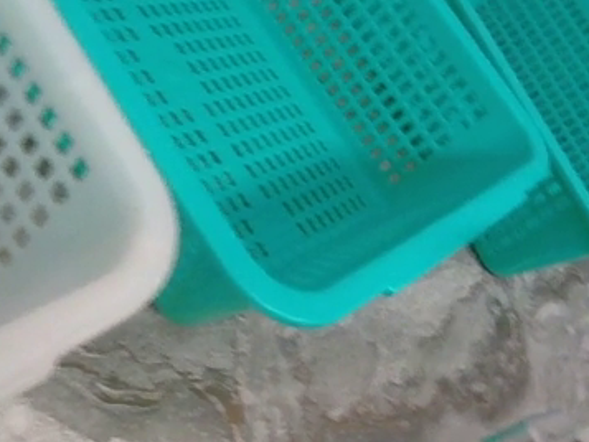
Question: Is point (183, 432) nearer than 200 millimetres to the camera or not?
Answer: No.

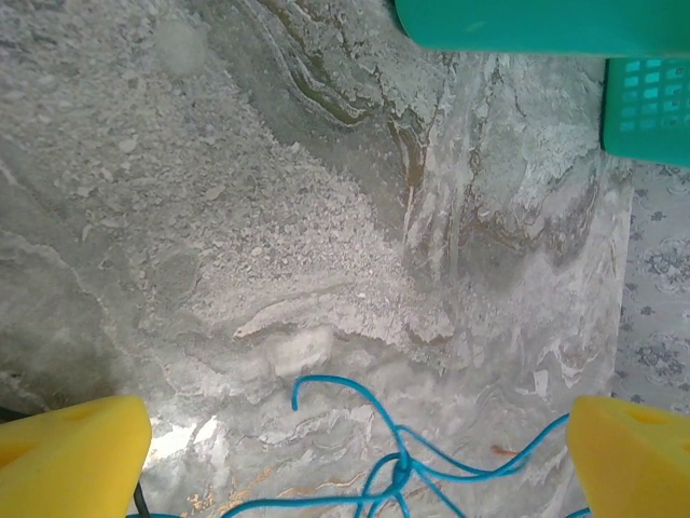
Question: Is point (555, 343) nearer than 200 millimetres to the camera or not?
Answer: No.

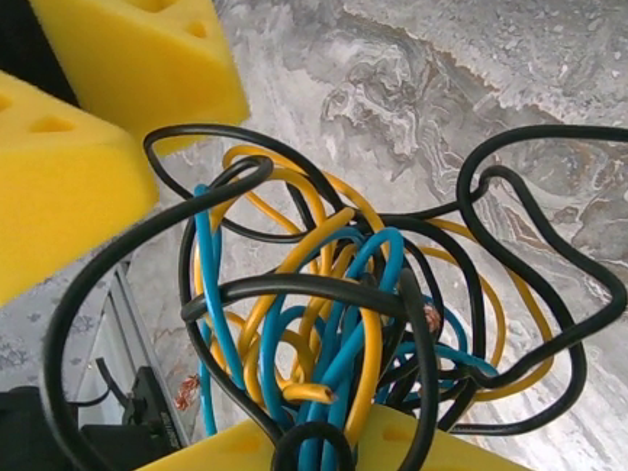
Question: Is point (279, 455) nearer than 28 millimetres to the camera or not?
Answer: No.

